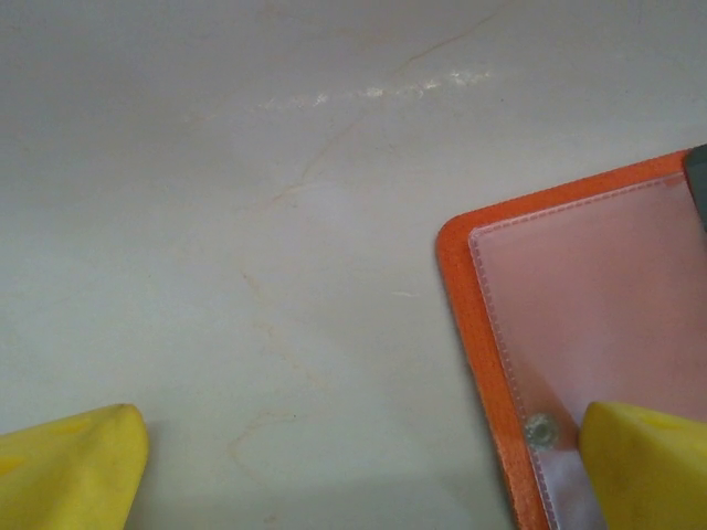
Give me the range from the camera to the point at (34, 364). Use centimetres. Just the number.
10.3
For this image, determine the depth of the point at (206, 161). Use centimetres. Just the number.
10.7
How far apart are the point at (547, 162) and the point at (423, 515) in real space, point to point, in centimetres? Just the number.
8.7
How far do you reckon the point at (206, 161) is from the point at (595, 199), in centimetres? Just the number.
9.5
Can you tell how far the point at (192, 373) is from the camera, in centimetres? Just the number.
10.2
